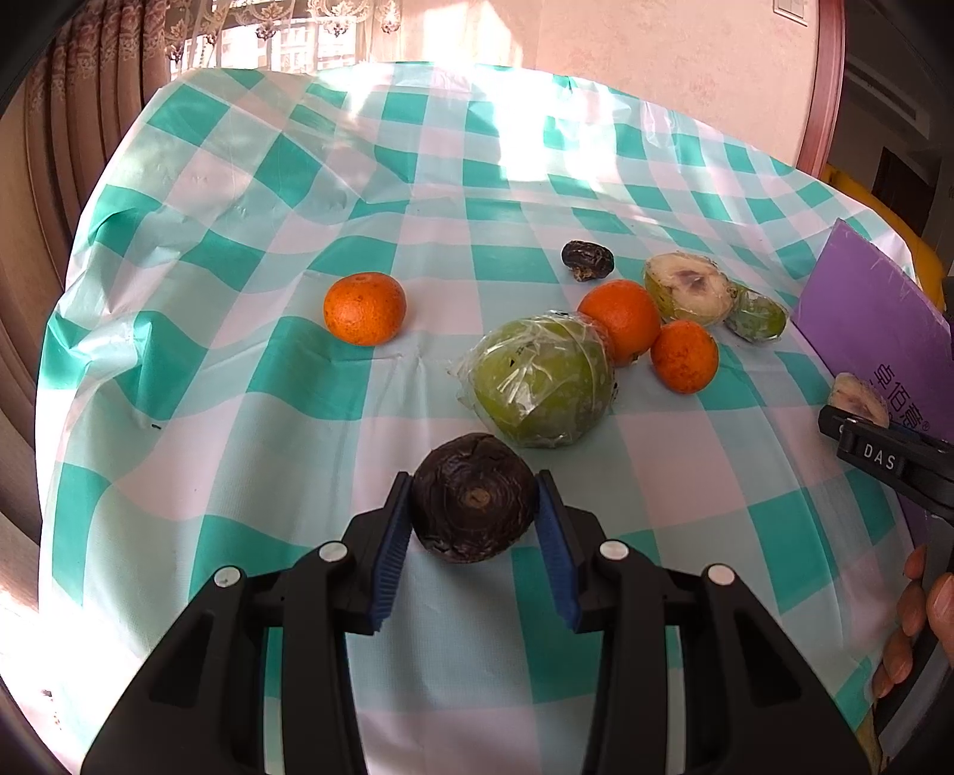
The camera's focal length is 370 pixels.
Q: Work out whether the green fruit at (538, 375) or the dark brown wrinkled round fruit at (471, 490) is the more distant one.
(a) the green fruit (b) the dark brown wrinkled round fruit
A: (a) the green fruit
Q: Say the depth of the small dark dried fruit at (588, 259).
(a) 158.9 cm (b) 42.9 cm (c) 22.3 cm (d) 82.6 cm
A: (c) 22.3 cm
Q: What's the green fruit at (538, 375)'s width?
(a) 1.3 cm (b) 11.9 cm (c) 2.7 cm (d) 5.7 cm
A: (d) 5.7 cm
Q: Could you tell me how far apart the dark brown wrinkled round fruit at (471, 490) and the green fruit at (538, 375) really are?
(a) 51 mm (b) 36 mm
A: (a) 51 mm
